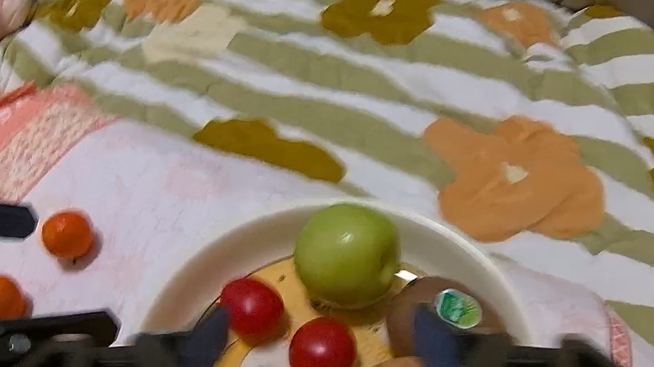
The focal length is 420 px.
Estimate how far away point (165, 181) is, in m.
0.30
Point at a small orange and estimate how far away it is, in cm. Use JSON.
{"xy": [0, 298], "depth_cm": 20.6}
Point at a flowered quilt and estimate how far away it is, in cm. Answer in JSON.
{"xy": [538, 127], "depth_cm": 56.8}
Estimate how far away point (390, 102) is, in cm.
62.2
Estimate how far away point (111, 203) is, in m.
0.29
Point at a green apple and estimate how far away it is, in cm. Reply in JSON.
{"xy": [346, 258], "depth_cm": 19.2}
